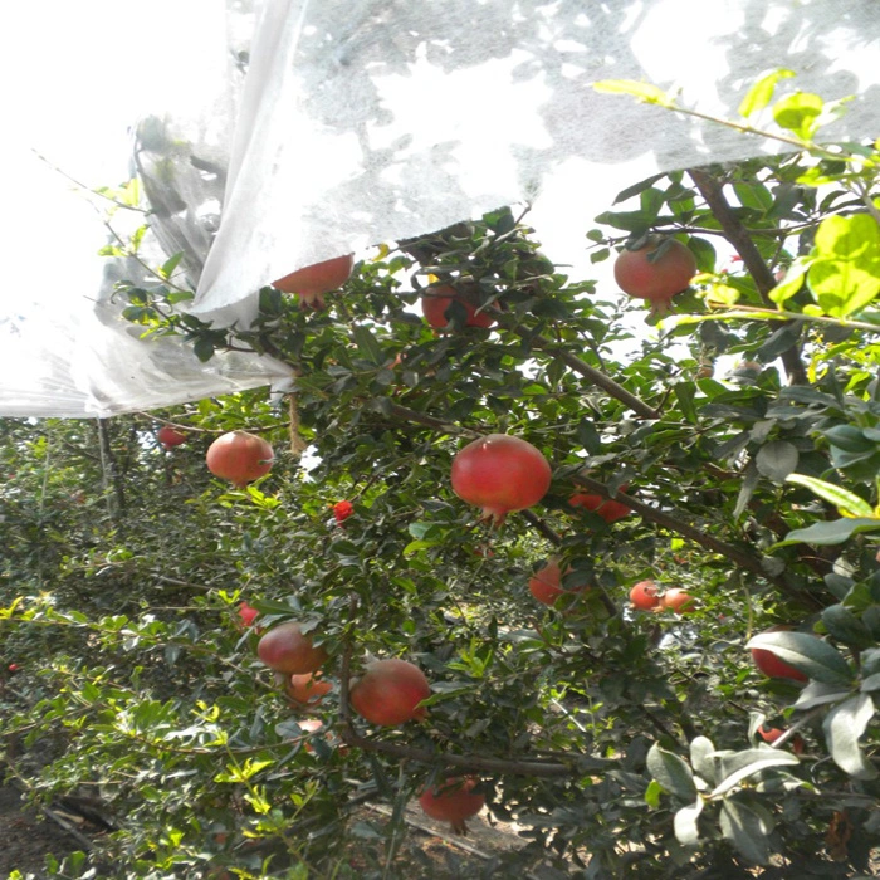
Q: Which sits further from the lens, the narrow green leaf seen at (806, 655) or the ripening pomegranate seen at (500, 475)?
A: the ripening pomegranate
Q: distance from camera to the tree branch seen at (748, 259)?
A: 1.052 meters
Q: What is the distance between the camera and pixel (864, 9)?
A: 0.785 meters
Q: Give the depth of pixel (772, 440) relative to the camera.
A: 0.993 meters
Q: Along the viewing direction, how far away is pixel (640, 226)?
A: 1.112 meters
